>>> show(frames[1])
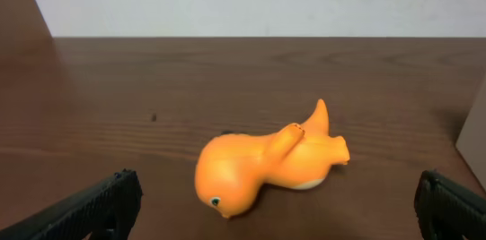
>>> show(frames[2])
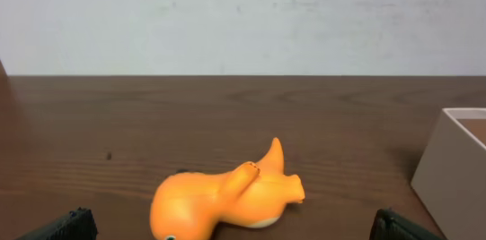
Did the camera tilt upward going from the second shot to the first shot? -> no
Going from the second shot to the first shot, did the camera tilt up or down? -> down
